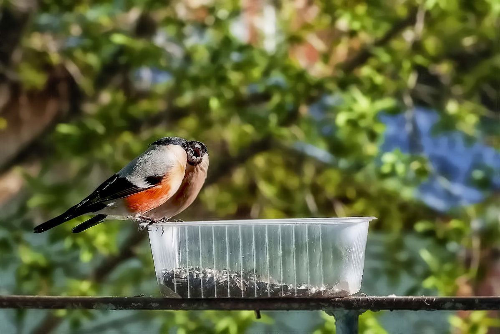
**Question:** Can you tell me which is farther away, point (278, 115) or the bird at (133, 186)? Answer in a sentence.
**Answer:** Looking at point (278, 115) and the bird at (133, 186), the one further back is point (278, 115).

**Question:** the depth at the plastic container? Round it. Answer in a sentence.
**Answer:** From the viewpoint of this photo, the plastic container is 62 cm away.

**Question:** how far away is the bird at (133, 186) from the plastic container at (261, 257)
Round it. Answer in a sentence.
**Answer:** From the plastic container at (261, 257) to the bird at (133, 186) it is 13 cm.

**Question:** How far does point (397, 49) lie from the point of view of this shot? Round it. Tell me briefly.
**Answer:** Point (397, 49) has a depth from the camera of 90 cm.

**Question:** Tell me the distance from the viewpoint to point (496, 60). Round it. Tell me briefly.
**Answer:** The range from the camera to point (496, 60) is 89 cm.

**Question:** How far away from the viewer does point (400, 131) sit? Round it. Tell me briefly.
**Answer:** The picture puts point (400, 131) at a depth of 89 cm.

